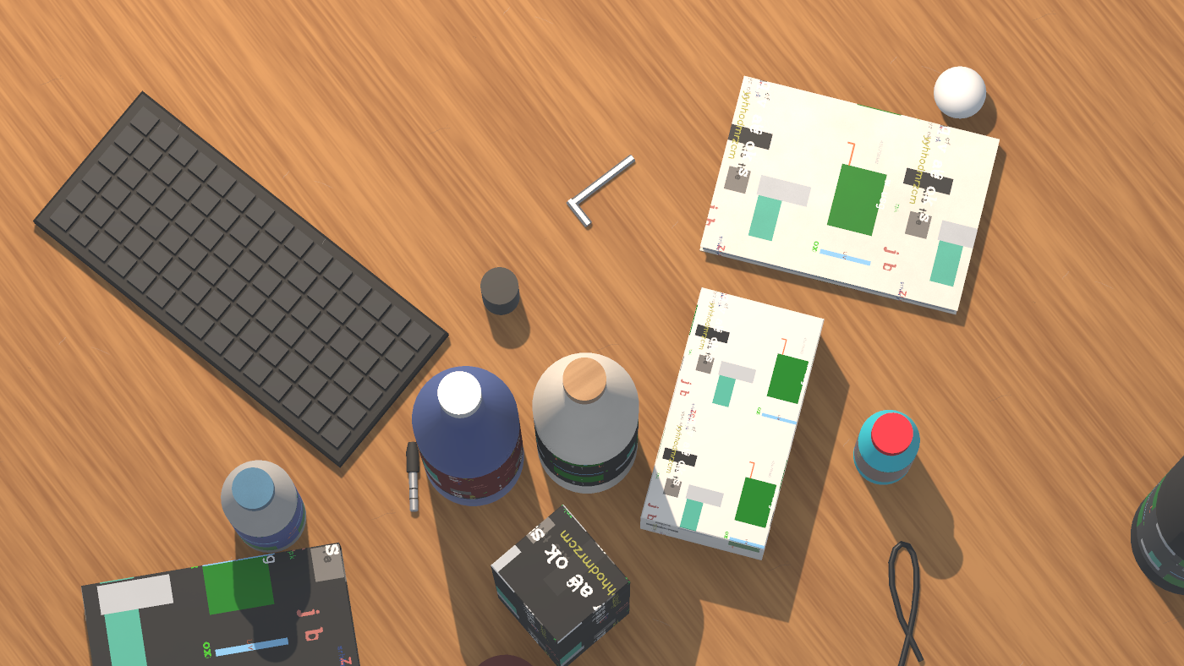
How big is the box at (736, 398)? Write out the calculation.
Real size ≈ 18.5 cm
Edge pixels: (699, 544), (762, 303)
Size in the image = √((762 − 699)² + (544 − 303)²) = 249 px
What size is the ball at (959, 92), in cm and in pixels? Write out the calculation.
Real size ≈ 3.9 cm
Edge pixels: (934, 92), (985, 92)
Size in the image = 985 − 934 = 51 px
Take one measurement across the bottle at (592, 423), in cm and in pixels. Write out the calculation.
Real size ≈ 7.4 cm
Edge pixels: (534, 423), (638, 423)
Size in the image = 638 − 534 = 104 px
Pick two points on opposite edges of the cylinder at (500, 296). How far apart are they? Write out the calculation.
Real size ≈ 3.8 cm
Edge pixels: (496, 267), (503, 315)
Size in the image = √((503 − 496)² + (315 − 267)²) = 49 px
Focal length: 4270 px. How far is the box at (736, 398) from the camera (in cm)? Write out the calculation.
Depth = focal length × real size / size in the image = 4270 × 18.5 / 249 = 317.2 cm
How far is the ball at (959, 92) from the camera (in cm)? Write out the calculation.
Depth = focal length × real size / size in the image = 4270 × 3.9 / 51 = 326.5 cm
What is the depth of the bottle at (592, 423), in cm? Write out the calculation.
Depth = focal length × real size / size in the image = 4270 × 7.4 / 104 = 303.8 cm
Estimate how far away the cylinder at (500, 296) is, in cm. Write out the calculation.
Depth = focal length × real size / size in the image = 4270 × 3.8 / 49 = 331.1 cm
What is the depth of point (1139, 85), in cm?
326.7
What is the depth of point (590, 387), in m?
2.924
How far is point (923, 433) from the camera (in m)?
3.221
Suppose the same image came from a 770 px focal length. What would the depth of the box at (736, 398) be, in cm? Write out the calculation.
Depth = focal length × real size / size in the image = 770 × 18.5 / 249 = 57.2 cm
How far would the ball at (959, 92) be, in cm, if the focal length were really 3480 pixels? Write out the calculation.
Depth = focal length × real size / size in the image = 3480 × 3.9 / 51 = 266.1 cm
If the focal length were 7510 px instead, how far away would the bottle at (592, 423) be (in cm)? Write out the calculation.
Depth = focal length × real size / size in the image = 7510 × 7.4 / 104 = 534.4 cm
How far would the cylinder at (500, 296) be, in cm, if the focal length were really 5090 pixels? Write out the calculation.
Depth = focal length × real size / size in the image = 5090 × 3.8 / 49 = 394.7 cm
